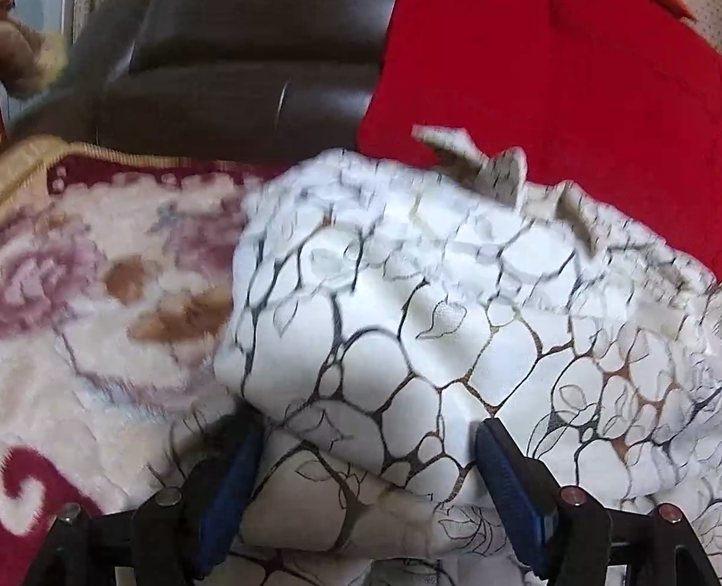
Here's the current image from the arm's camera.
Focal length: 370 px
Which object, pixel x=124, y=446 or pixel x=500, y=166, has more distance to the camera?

Pixel x=500, y=166

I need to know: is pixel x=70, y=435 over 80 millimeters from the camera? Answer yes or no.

Yes

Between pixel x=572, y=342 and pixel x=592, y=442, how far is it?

Around 42 millimeters

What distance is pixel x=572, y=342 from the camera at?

Around 124 millimeters

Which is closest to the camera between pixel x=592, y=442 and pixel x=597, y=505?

Pixel x=597, y=505

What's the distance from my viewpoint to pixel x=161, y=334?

Around 174 millimeters

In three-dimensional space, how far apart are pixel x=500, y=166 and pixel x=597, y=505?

Around 212 millimeters

